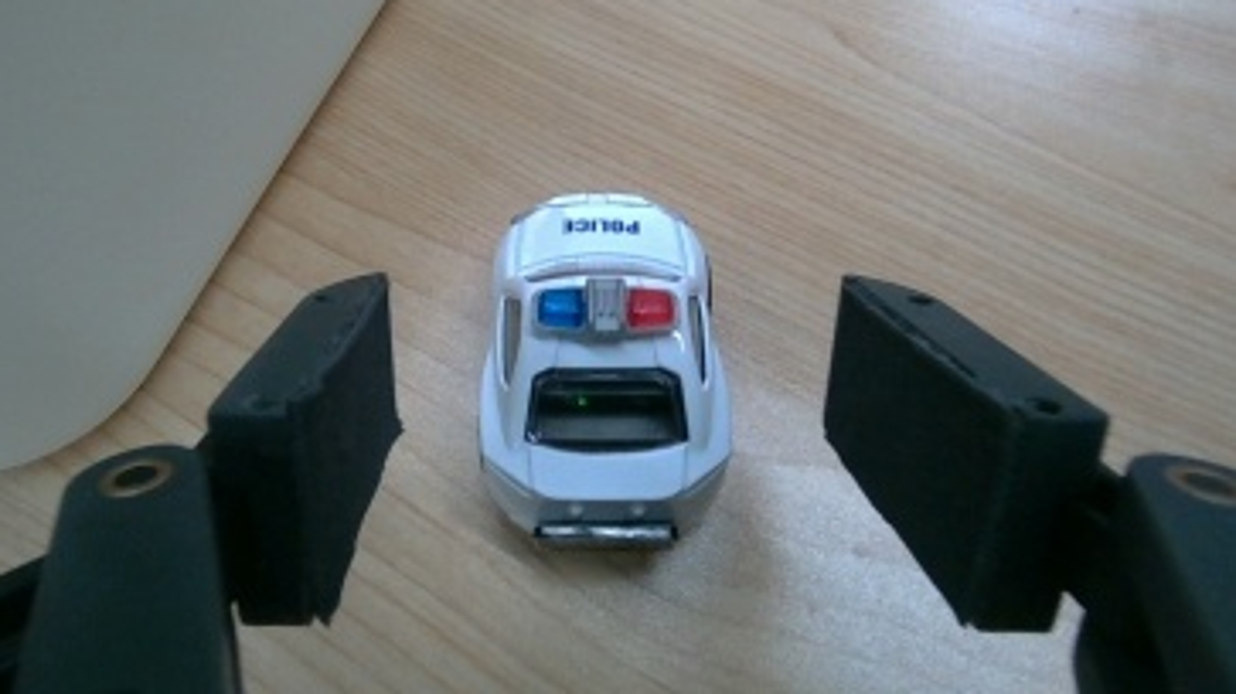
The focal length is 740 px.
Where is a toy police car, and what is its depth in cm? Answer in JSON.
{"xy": [604, 365], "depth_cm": 11.6}
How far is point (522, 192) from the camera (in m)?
0.166
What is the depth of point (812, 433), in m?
0.138
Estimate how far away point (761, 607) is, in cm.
12.5
